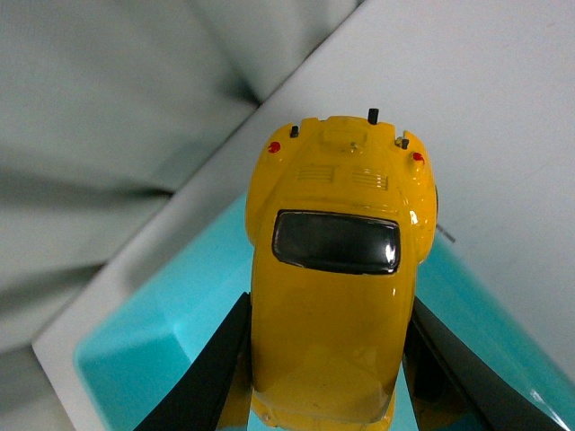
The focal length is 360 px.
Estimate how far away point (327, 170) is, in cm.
7.9
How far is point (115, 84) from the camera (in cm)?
19.8
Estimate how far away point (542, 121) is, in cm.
27.7
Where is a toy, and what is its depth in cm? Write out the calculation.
Location: (338, 269)
Endpoints: (252, 269), (416, 269)
Span in the image = 416 - 252 = 164 px
Physical span ≈ 3.5 cm
Distance = focal length * physical span / span in the image = 360 * 3.5 / 164 = 7.7 cm
